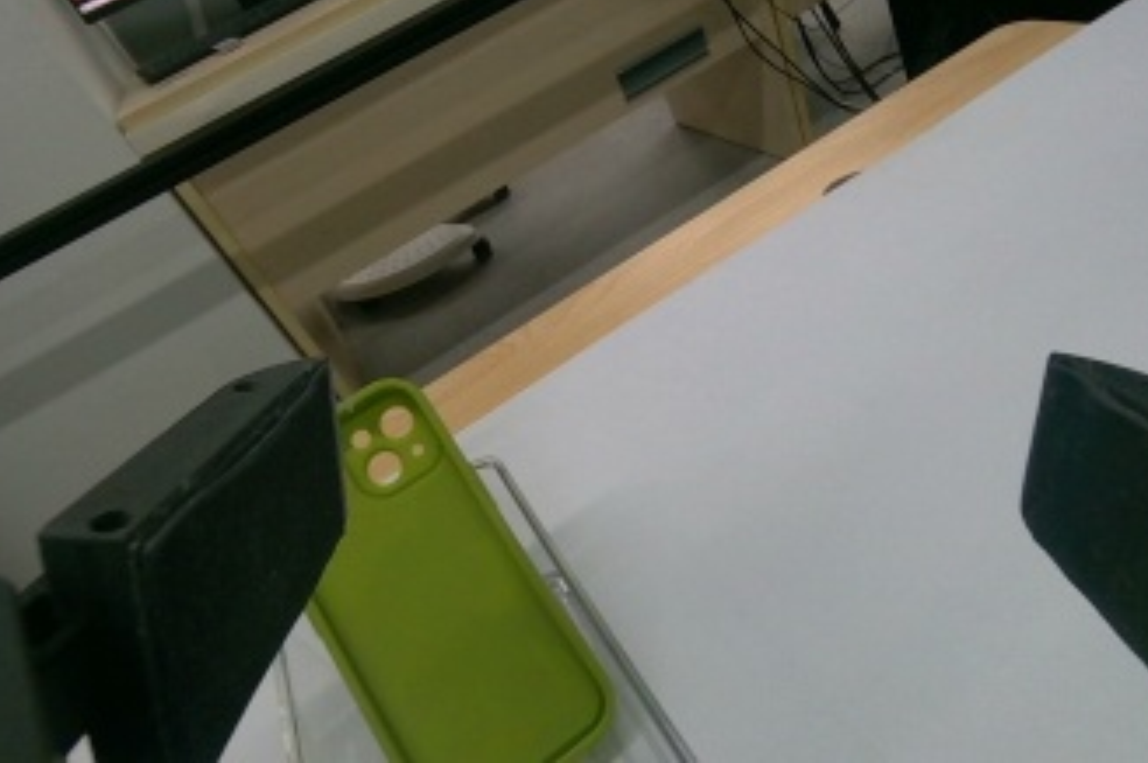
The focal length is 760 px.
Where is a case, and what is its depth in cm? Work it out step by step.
Position in the image: (453, 607)
Endpoints: (336, 661), (521, 542)
Size in the image = √((521 − 336)² + (661 − 542)²) = 220 px
Real size ≈ 7.5 cm
Depth = focal length × real size / size in the image = 760 × 7.5 / 220 = 25.9 cm
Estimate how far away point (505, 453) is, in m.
0.411
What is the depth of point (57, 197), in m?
1.137
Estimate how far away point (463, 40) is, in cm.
133.6
